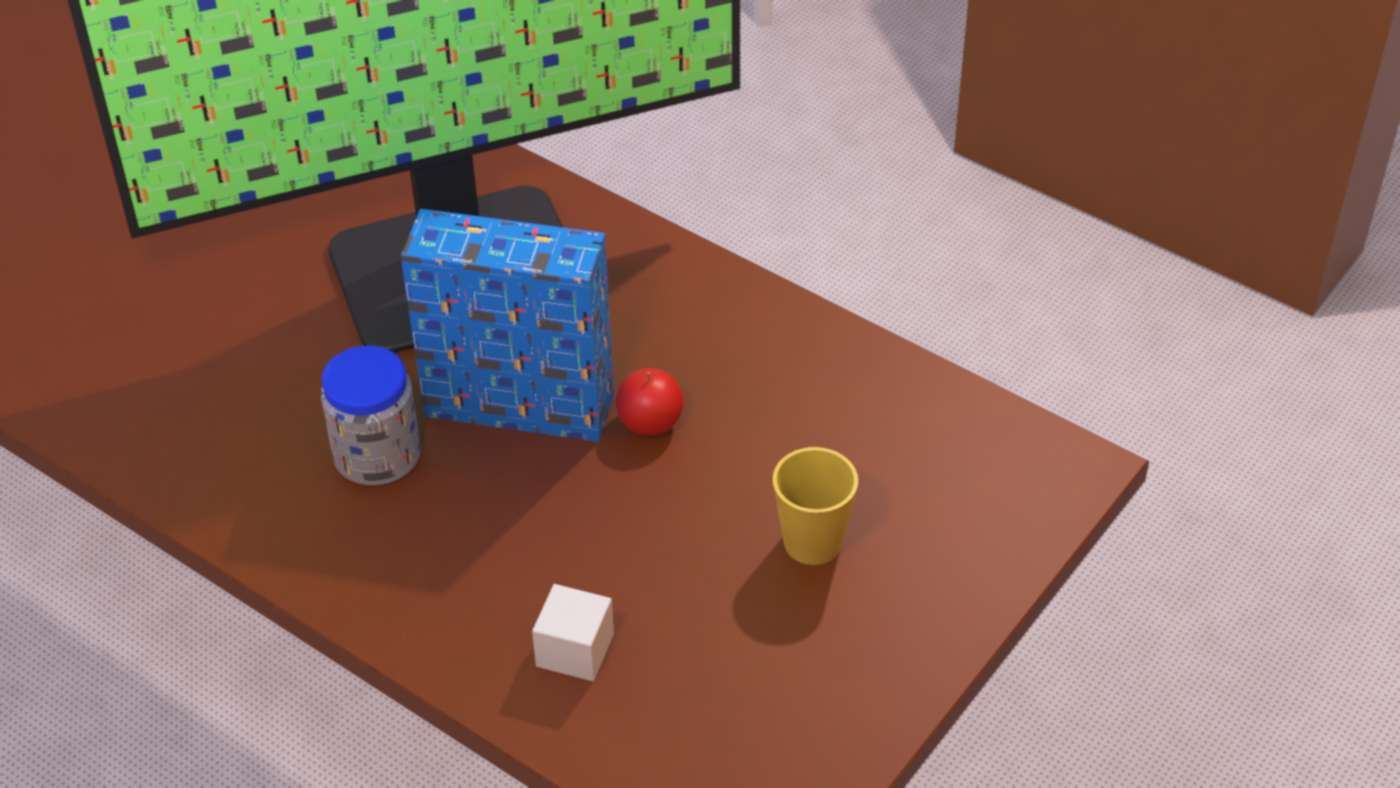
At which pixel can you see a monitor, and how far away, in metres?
[375, 105], 1.991 metres

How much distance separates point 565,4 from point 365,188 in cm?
36.7

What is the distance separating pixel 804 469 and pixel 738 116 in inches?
60.91

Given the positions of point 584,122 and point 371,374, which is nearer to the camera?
point 371,374

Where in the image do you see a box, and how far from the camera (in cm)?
(510, 323), 193.4 cm

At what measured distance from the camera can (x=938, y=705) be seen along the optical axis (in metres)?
1.83

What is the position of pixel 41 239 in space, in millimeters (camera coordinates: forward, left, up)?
(2208, 637, 149)

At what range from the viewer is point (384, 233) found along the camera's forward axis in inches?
86.40

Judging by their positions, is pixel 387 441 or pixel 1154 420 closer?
pixel 387 441

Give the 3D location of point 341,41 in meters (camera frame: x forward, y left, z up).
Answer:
(1.930, 0.303, 0.298)

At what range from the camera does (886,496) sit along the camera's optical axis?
1980mm

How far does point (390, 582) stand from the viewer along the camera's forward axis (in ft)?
6.31

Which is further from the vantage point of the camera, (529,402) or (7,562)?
(7,562)

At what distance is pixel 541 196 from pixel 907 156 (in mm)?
1202

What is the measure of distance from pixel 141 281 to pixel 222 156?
24.9 cm

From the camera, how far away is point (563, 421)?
6.608 ft

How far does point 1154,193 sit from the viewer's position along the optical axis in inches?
123.36

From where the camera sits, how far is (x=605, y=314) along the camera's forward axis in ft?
6.46

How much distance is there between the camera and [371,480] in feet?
6.50
